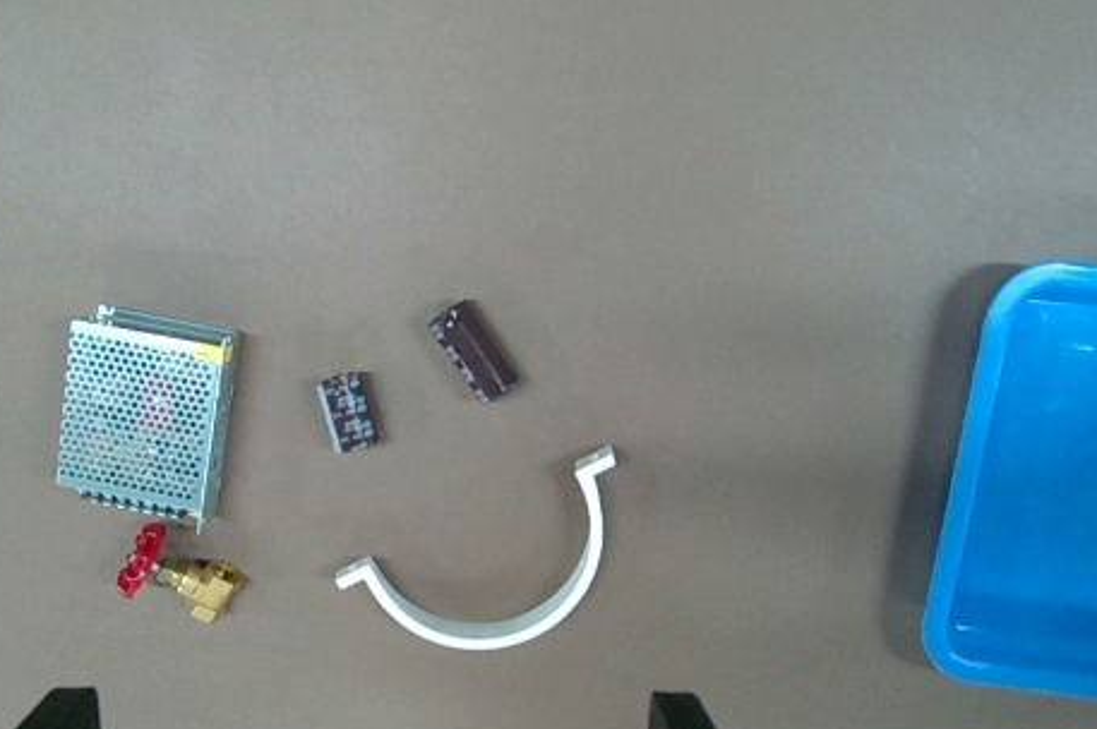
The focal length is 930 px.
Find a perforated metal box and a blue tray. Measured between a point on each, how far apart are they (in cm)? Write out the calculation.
Perforated metal box: at (150, 380), depth ≈ 58.4 cm
Blue tray: at (1062, 579), depth ≈ 59.3 cm
Difference in the image plane ≈ 59.6 cm
Depth difference = 59.3 - 58.4 = 0.9 cm
Straight-line distance = √(difference in the image plane² + depth difference²) = √(59.6² + 0.9²) = 59.6 cm
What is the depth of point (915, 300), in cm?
57.2
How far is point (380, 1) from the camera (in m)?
0.567
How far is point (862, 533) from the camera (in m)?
0.600
